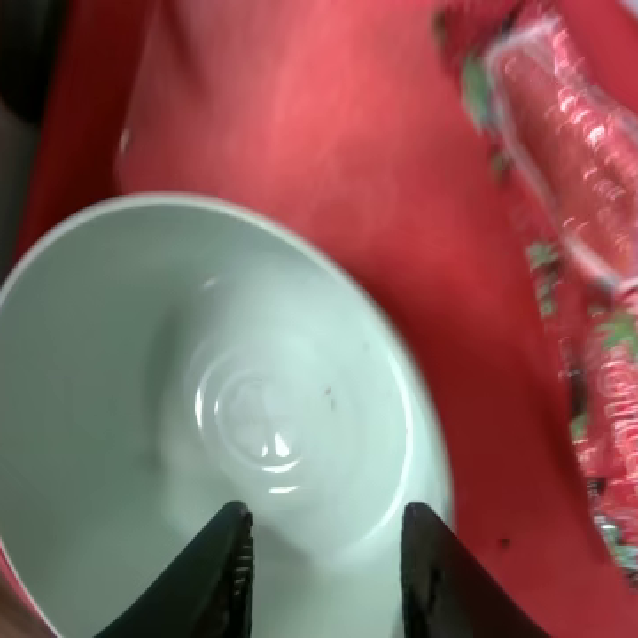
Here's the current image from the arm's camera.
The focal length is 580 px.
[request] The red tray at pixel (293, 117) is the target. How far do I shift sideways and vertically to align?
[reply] 9 millimetres to the left, then 56 millimetres up
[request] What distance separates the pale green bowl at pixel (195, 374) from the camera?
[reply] 164 millimetres
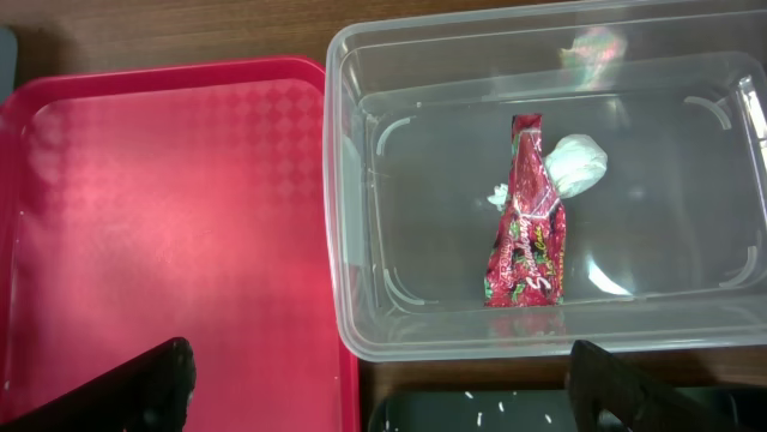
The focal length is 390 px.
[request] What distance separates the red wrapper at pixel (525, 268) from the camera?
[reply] 270 millimetres
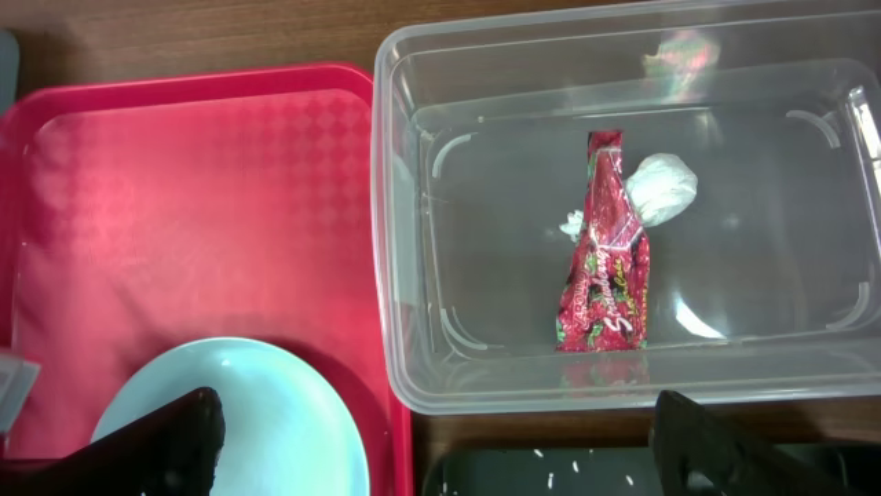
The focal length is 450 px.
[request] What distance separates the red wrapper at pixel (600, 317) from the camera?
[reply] 271 millimetres
